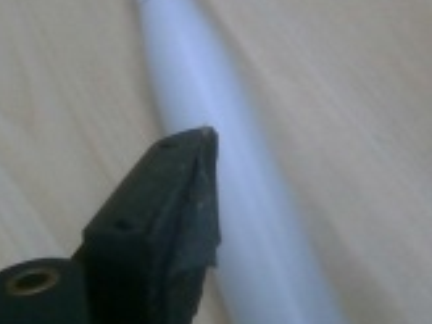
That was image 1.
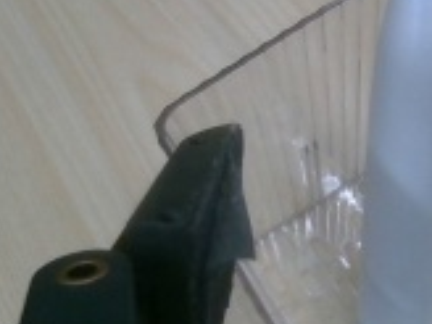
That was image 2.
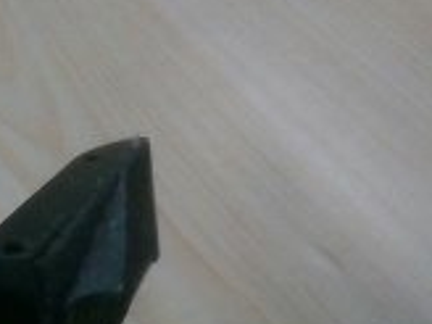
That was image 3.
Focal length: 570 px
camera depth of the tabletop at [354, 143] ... 6in.
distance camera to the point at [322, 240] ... 5in.
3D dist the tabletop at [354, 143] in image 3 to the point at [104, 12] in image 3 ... 4in.
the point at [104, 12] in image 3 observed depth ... 7in.
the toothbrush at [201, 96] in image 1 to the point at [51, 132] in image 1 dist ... 2in.
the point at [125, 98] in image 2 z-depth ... 11in.
